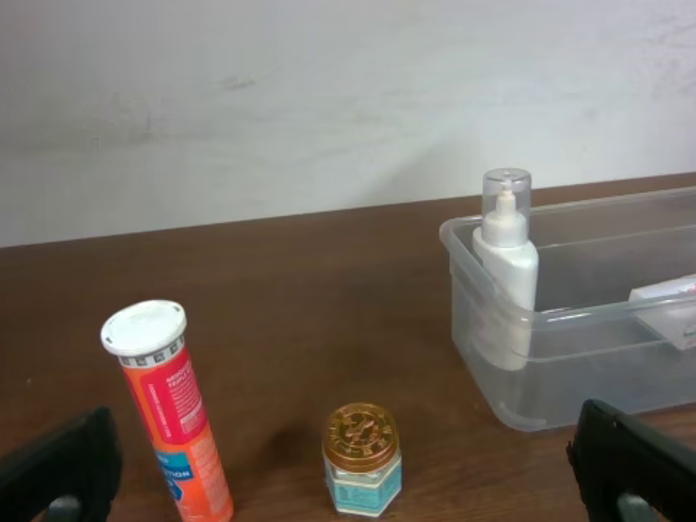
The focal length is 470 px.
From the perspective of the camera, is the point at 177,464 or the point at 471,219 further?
the point at 471,219

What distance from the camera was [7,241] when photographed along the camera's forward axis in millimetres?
601

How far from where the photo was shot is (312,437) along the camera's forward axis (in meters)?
0.308

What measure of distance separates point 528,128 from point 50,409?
600 millimetres

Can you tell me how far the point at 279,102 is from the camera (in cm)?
56.0

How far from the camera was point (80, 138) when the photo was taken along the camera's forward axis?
0.552 metres

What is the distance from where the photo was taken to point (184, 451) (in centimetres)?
22.1

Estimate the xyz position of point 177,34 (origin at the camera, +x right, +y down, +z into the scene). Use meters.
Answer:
(-0.186, -0.248, 0.513)

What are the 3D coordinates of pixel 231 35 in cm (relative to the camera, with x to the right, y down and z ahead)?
(-12.9, -25.0, 52.0)

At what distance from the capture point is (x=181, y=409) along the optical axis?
21.0 centimetres

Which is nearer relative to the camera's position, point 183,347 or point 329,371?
point 183,347

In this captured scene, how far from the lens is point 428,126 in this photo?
597 mm

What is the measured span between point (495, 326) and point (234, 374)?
0.664 feet

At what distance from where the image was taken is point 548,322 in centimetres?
24.4

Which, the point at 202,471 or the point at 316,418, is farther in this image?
the point at 316,418

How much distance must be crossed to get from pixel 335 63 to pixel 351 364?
36.0 cm

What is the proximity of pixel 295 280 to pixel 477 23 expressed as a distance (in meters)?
0.366
